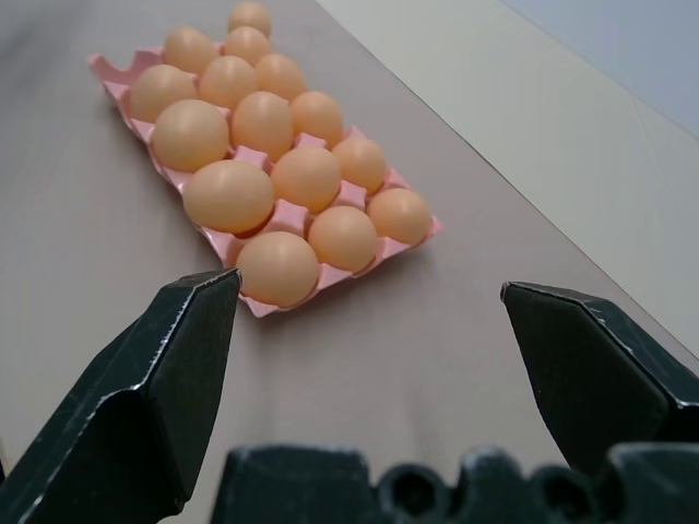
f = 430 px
Q: distance camera the spot at 263,177
Round it. Tell me briefly.
A: Looks like 24 centimeters.
Q: What is the depth value of the carton at 257,307? Round it. Tell me briefly.
A: Looks like 21 centimeters.
Q: Quick sanity check: the spot at 381,239 more than 60 centimeters out from the camera?
A: no
Q: depth of the spot at 257,48
Round it. Tell me briefly.
A: I'd say 33 centimeters.
